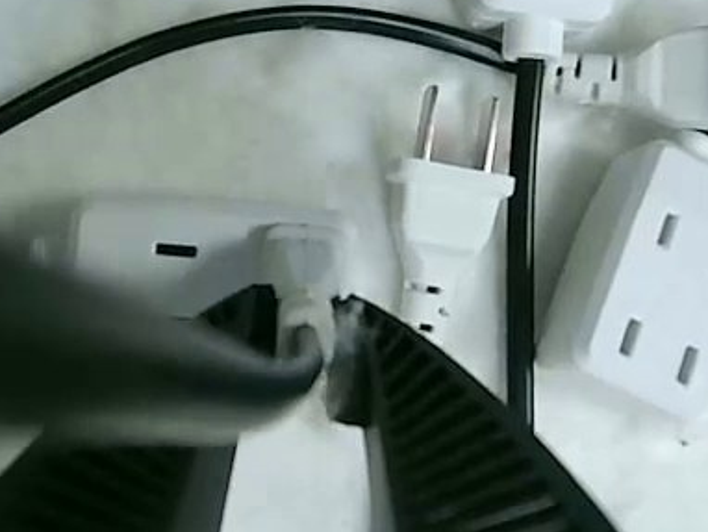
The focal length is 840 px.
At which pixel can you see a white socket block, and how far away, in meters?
(169,251), 0.142 meters

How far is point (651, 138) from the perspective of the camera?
6.28 inches

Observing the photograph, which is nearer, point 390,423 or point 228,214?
point 390,423

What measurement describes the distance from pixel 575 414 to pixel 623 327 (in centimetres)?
2.4

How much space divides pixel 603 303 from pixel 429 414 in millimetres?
47

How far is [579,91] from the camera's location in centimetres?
15.5

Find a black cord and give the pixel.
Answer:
(529,230)

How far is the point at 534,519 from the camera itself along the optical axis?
0.09 meters

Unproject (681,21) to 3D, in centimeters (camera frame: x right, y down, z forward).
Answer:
(6.2, -4.6, 16.0)

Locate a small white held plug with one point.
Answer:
[299,267]

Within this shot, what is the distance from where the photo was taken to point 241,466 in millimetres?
149

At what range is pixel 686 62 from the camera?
6.00 inches

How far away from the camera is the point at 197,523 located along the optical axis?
99 mm

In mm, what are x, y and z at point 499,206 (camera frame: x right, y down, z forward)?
(26, -11, 154)

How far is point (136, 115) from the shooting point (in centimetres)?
14.4

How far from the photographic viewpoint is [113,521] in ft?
0.29

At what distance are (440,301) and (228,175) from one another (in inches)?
1.73

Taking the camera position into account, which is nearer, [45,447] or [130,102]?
[45,447]

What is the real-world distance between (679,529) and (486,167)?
0.248 ft

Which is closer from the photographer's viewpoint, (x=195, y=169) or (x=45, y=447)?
(x=45, y=447)
